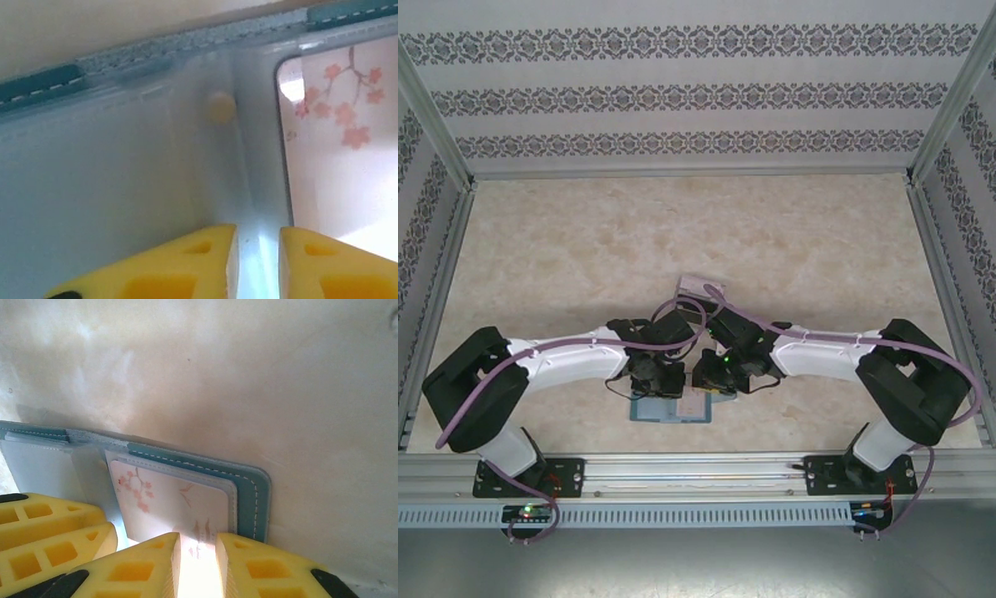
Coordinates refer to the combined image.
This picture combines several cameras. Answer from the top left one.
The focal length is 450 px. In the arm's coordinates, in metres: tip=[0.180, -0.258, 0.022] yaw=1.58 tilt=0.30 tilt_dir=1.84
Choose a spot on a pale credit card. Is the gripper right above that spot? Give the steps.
Pale credit card: at (388, 114)
Where the gripper would land: (255, 239)
Gap right in the picture ≈ 0.028 m
Gap up in the picture ≈ 0.028 m
Picture right, in the arm's axes = (cos(yaw), sin(yaw)) = (cos(1.58), sin(1.58)) = (-0.009, 1.000)
Picture up, in the arm's axes = (-sin(yaw), cos(yaw)) = (-1.000, -0.009)
Move = gap right × picture right + gap up × picture up = 0.028 × (-0.009, 1.000) + 0.028 × (-1.000, -0.009) = (-0.028, 0.028) m
Target = tip + move = (0.180, -0.258) + (-0.028, 0.028) = (0.152, -0.230) m
Length of the move = √((-0.028)² + 0.028²) = 0.040 m
Lined up (within 0.02 m)? 0.040 ≥ 0.02, so no
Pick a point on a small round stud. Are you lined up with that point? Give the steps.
Small round stud: at (223, 106)
Where the gripper would land: (255, 239)
Gap right in the picture ≈ -0.006 m
Gap up in the picture ≈ 0.032 m
Picture right, in the arm's axes = (cos(yaw), sin(yaw)) = (cos(1.58), sin(1.58)) = (-0.009, 1.000)
Picture up, in the arm's axes = (-sin(yaw), cos(yaw)) = (-1.000, -0.009)
Move = gap right × picture right + gap up × picture up = -0.006 × (-0.009, 1.000) + 0.032 × (-1.000, -0.009) = (-0.032, -0.006) m
Target = tip + move = (0.180, -0.258) + (-0.032, -0.006) = (0.148, -0.264) m
Length of the move = √((-0.032)² + (-0.006)²) = 0.033 m
Lined up (within 0.02 m)? 0.033 ≥ 0.02, so no
